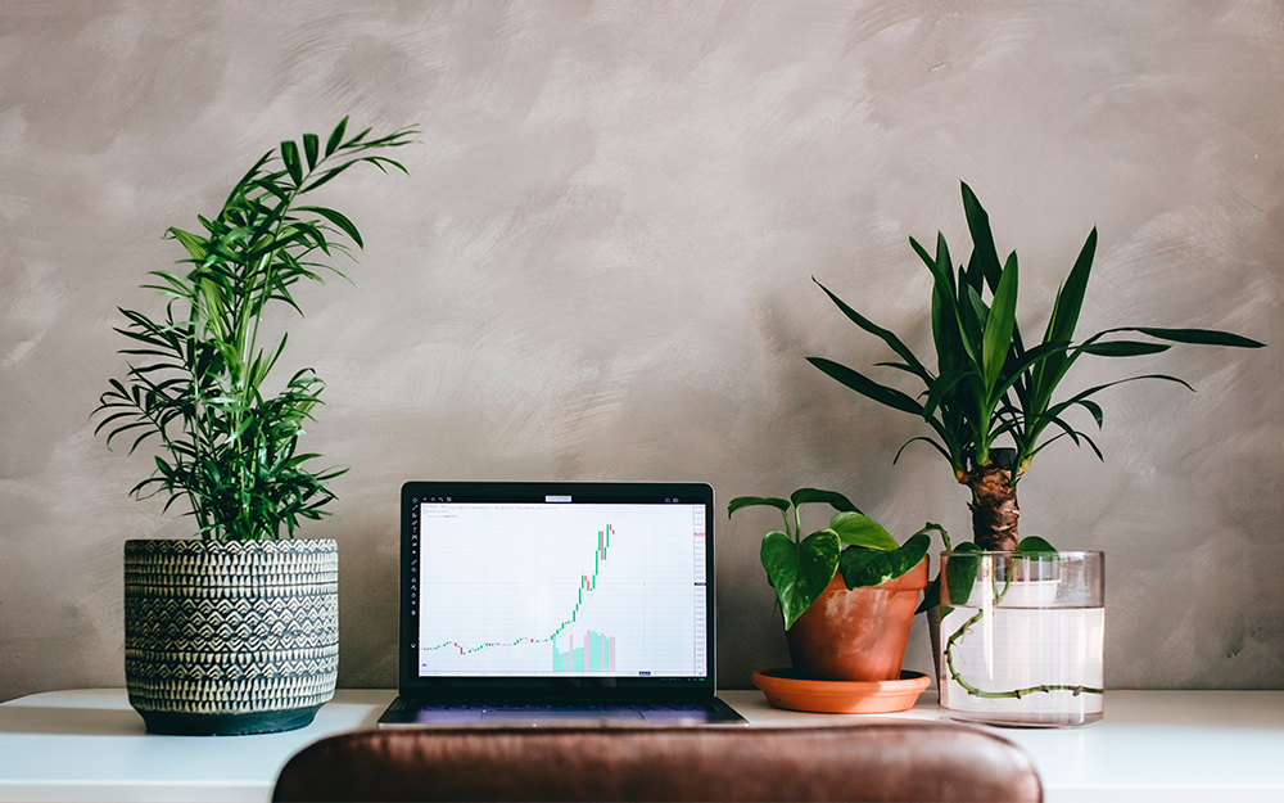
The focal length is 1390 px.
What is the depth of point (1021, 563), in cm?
133.3
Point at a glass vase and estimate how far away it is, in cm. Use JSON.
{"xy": [1022, 637], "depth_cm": 132.0}
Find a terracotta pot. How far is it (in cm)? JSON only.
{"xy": [857, 630], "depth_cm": 135.5}
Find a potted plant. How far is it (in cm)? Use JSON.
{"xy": [234, 463], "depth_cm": 127.2}
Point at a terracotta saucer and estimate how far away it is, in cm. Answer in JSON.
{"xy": [841, 693], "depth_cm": 133.2}
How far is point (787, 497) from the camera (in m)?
1.538
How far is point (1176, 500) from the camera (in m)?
1.557
